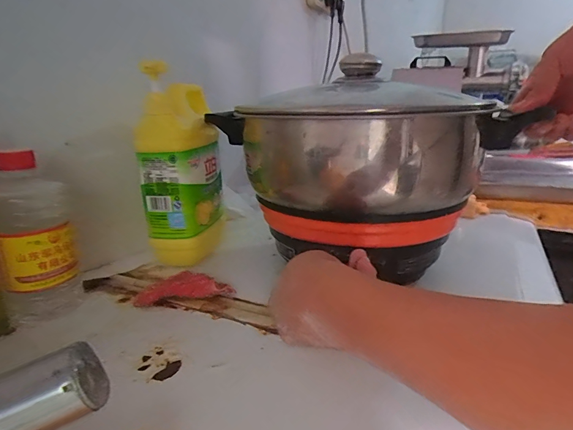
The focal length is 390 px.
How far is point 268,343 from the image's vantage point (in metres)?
0.350

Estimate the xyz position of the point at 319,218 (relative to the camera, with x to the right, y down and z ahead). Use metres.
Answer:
(0.033, 0.003, 0.387)

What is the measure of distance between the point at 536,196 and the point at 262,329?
639mm

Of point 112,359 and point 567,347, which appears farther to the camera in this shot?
point 112,359

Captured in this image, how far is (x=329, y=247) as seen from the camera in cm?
39.4

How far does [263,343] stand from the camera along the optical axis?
35.0 cm

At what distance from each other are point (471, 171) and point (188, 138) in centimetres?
31.8

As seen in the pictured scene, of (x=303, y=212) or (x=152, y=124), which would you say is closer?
(x=303, y=212)

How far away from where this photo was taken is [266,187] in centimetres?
47.8

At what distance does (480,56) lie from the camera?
143.4 centimetres

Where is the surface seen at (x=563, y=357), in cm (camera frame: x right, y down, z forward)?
(10.8, 5.6, 15.4)

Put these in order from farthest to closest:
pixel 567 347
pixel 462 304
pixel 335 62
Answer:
pixel 335 62, pixel 462 304, pixel 567 347

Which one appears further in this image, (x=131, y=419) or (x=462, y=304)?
(x=131, y=419)

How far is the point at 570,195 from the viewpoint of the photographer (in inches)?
28.69

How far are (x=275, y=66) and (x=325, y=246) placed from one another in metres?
0.706

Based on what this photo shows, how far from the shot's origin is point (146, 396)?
289 mm

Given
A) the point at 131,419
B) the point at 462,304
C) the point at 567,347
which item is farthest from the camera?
the point at 131,419

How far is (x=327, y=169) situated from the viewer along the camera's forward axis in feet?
1.390

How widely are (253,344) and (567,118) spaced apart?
395 mm

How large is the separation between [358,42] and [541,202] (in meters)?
0.755

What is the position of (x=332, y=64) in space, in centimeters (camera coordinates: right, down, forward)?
(13.2, -43.6, 113.8)

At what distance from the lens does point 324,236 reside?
39.3 centimetres

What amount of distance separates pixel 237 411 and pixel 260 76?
74.0 centimetres
